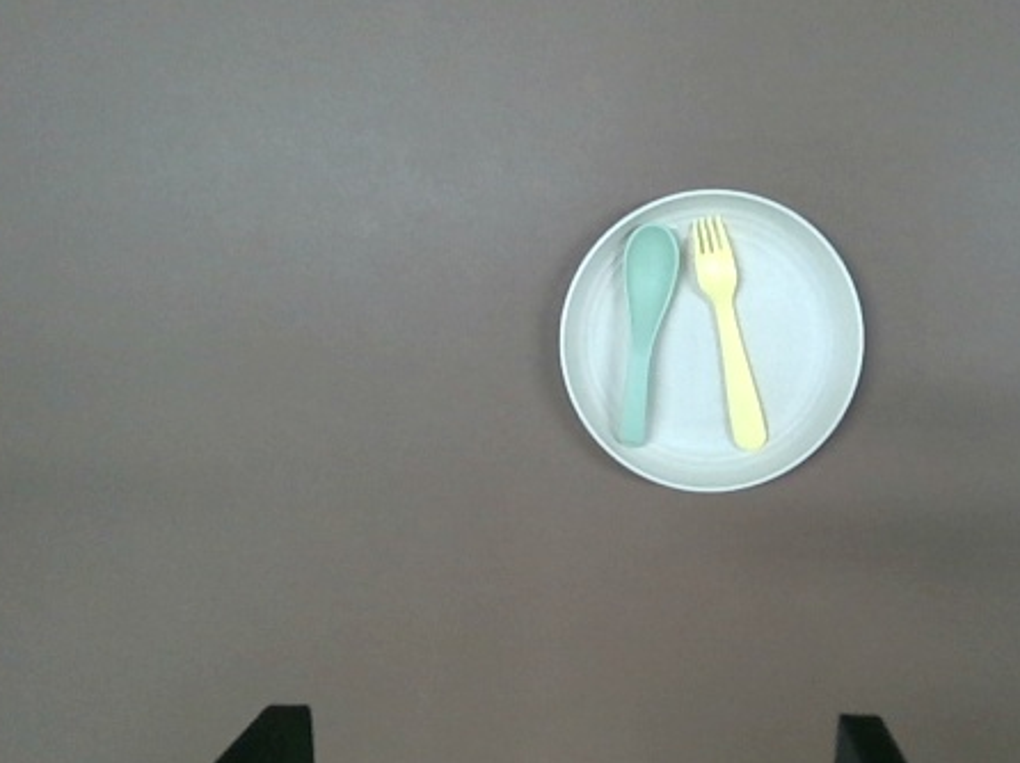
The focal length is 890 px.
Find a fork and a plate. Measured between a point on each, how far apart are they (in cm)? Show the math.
Fork: pixel (712, 259), depth ≈ 58.6 cm
Plate: pixel (799, 311), depth ≈ 59.8 cm
Gap across the image ≈ 6.8 cm
Depth gap = 59.8 − 58.6 = 1.2 cm
Distance = √(gap across the image² + depth gap²) = √(6.8² + 1.2²) = 6.9 cm
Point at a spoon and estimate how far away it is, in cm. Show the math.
Position in the image: (652, 250)
Opposite edges: (645, 438), (653, 226)
Size in the image = √((653 − 645)² + (438 − 226)²) = 212 px
True size ≈ 14.4 cm
Depth = focal length × true size ÷ size in the image = 890 × 14.4 ÷ 212 = 60.5 cm
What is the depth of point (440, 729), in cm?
66.8
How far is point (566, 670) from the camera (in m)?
0.654
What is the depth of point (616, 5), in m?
0.570
